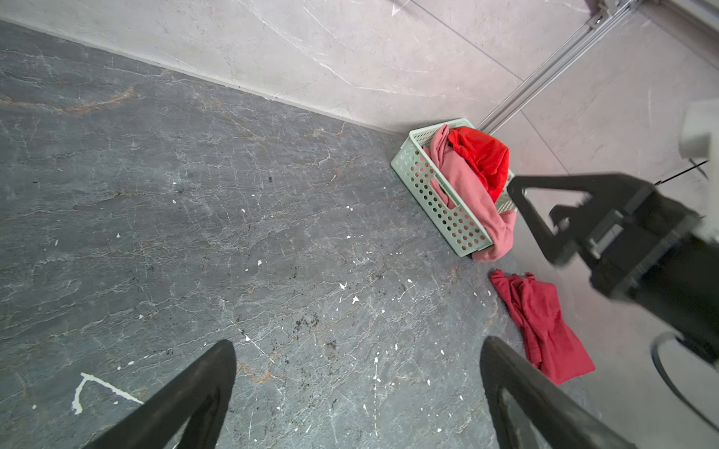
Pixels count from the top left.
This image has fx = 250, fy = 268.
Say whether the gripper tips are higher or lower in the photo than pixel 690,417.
higher

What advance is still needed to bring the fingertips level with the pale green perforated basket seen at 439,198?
~387 millimeters

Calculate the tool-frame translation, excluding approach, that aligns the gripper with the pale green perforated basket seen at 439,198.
160 millimeters right, 106 millimeters down

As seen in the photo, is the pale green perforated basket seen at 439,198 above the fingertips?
yes

